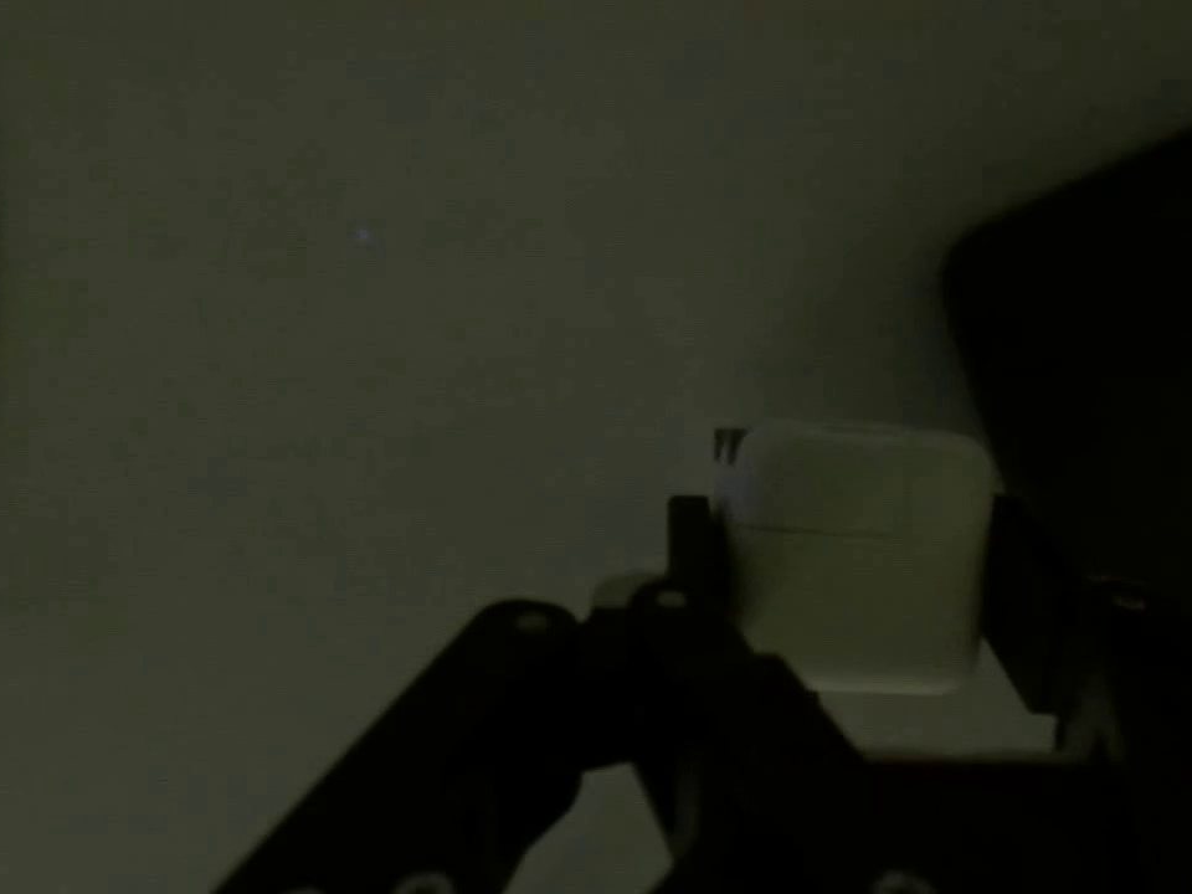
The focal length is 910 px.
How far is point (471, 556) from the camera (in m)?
0.182
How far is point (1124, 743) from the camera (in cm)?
9.0
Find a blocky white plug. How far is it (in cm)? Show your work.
Location: (859, 573)
Endpoints: (844, 691), (854, 424)
Size in pixels = √((854 - 844)² + (691 - 424)²) = 267 px
Actual size ≈ 4.4 cm
Depth = focal length × actual size / size in pixels = 910 × 4.4 / 267 = 15.0 cm
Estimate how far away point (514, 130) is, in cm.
16.6
